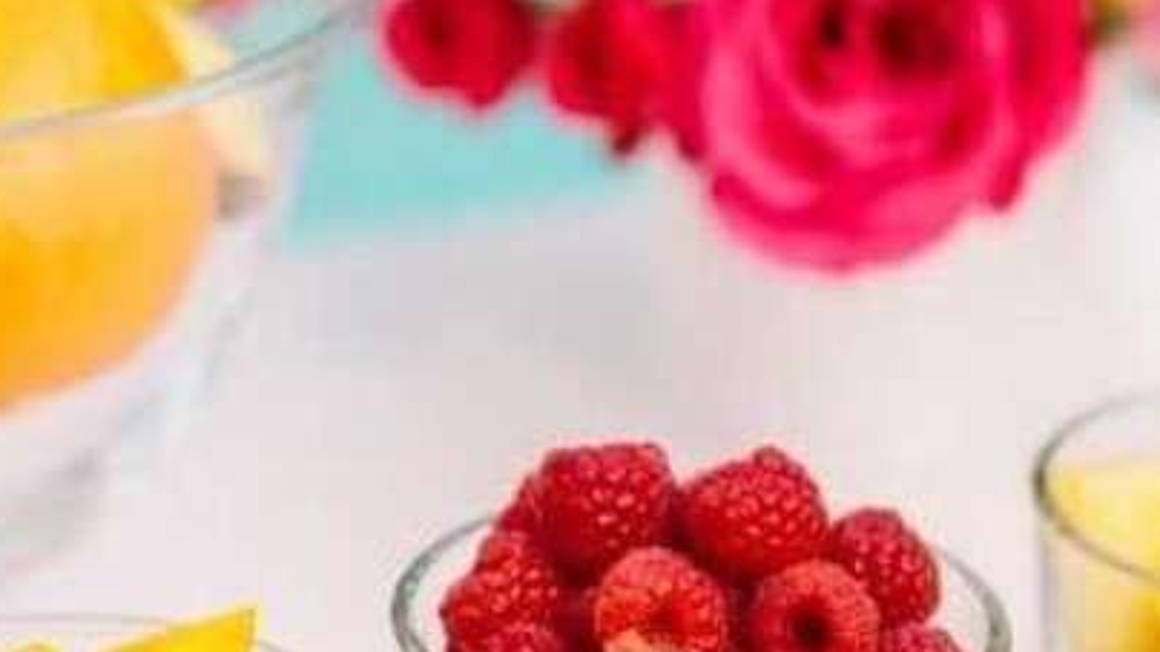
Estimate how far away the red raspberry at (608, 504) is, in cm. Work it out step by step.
Endpoints: (522, 493), (677, 493)
Real span ≈ 2.3 cm
Span in pixels = 677 − 522 = 155 px
Focal length ≈ 7130 px
Distance = focal length × real span / span in pixels = 7130 × 2.3 / 155 = 105.8 cm
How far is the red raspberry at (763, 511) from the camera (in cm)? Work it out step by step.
Endpoints: (686, 551), (818, 485)
Real span ≈ 2.2 cm
Span in pixels = √((818 − 686)² + (551 − 485)²) = 148 px
Distance = focal length × real span / span in pixels = 7130 × 2.2 / 148 = 106.0 cm
